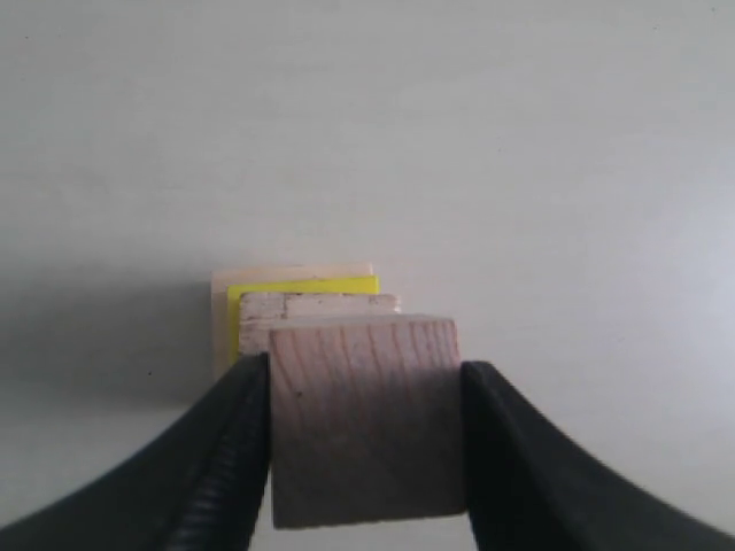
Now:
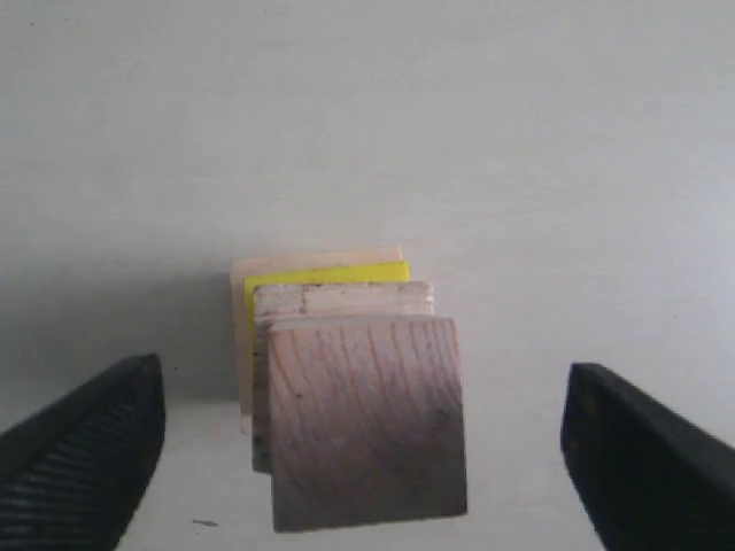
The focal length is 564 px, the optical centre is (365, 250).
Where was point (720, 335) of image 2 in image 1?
[663, 355]
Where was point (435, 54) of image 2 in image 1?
[409, 84]
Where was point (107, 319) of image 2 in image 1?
[85, 323]
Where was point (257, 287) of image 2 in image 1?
[244, 294]
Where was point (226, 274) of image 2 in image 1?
[206, 283]
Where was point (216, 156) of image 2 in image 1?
[199, 170]
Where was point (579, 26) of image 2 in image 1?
[542, 65]
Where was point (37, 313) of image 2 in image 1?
[16, 316]
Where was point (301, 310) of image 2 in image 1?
[282, 316]
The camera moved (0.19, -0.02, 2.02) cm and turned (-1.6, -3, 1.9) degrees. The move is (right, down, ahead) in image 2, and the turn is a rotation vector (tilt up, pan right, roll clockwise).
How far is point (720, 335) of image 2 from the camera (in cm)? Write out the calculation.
In image 1: (663, 355)
Lens distortion: small
Corrected for the turn = (663, 355) rotated by (1.6, 3, -1.9) degrees = (704, 331)
Disparity in x = 704 − 720 = -16 px
Pixels from centre = 704 − 365 = 339 px
Depth = (focal length × move right − pixels from centre × move ahead) / disparity = (564 × 0.19 − 339 × 2.02) / (-16) = (107.16 − 684.78) / (-16) = -577.62 / (-16) = 36.1 cm
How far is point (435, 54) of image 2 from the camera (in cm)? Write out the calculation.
In image 1: (409, 84)
Lens distortion: small
Corrected for the turn = (409, 84) rotated by (1.6, 3, -1.9) degrees = (433, 64)
Disparity in y = 64 − 54 = 10 px
Pixels from centre = 64 − 250 = -186 px
Depth = (focal length × move down − pixels from centre × move ahead) / disparity = (564 × (-0.02) − (-186) × 2.02) / 10 = (-11.28 − (-375.72)) / 10 = 364.44 / 10 = 36.4 cm
